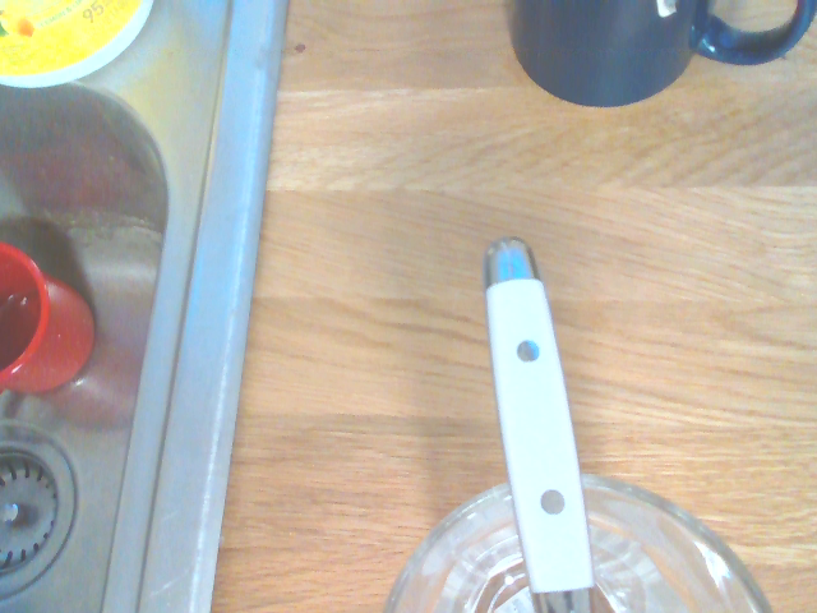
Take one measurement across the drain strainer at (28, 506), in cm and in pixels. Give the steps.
True span ≈ 6.9 cm
Opposite edges: (28, 455), (28, 561)
Span in the image = 561 - 455 = 106 px
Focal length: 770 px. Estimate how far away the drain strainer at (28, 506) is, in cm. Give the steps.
Distance = focal length · true span / span in the image = 770 · 6.9 / 106 = 50.1 cm
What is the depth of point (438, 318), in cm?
31.6
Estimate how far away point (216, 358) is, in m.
0.314
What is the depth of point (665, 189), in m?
0.323
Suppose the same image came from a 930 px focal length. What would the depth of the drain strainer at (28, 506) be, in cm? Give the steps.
Distance = focal length · true span / span in the image = 930 · 6.9 / 106 = 60.5 cm
